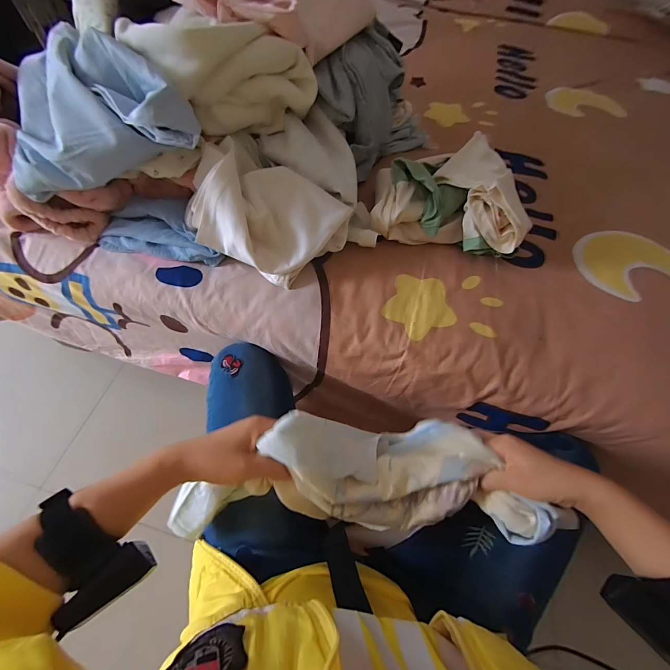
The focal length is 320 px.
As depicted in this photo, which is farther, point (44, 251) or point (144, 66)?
point (44, 251)

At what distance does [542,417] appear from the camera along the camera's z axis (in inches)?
18.58

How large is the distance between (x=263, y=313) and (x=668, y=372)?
1.933 ft

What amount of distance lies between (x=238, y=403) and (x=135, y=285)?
0.239 metres

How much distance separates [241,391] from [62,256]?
1.161 ft

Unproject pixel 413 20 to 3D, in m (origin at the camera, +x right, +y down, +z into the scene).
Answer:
(0.244, -0.985, 1.009)

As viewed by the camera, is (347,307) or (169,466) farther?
(347,307)

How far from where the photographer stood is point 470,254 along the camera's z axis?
53.9 centimetres

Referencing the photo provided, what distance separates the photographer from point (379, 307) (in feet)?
1.586

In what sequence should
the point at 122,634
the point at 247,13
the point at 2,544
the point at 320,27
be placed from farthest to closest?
1. the point at 122,634
2. the point at 320,27
3. the point at 247,13
4. the point at 2,544

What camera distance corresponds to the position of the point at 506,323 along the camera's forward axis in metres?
0.473

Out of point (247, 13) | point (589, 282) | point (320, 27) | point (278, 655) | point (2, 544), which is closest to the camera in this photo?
point (278, 655)

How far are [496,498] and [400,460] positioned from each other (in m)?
0.116

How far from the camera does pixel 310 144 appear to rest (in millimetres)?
489

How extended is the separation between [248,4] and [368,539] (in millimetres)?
750

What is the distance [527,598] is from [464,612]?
3.17 inches

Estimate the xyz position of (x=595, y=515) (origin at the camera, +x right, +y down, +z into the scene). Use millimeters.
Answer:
(267, 185, 337)

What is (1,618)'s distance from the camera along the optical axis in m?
0.215

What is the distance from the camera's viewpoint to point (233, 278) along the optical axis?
0.493 meters

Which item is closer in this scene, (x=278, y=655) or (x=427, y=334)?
(x=278, y=655)

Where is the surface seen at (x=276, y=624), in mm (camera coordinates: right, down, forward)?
(-41, 199, 221)

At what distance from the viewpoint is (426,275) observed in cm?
52.4

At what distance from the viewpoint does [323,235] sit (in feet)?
1.523
